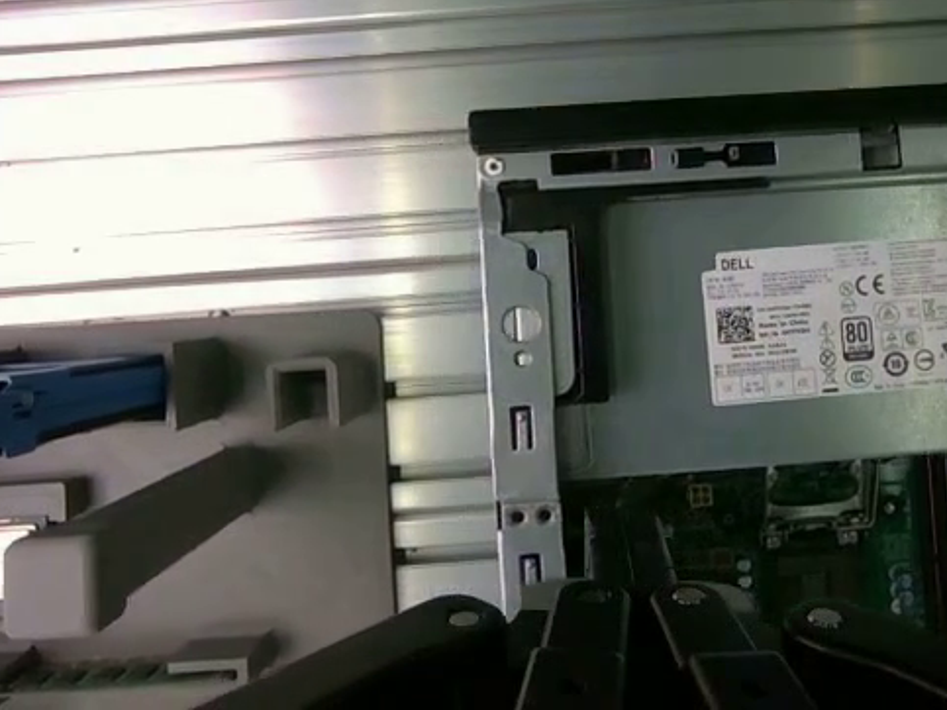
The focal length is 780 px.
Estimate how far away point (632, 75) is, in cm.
38.0
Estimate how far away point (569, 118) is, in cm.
20.7
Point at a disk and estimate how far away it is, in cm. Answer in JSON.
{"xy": [57, 393], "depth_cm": 25.8}
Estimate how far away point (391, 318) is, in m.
0.373
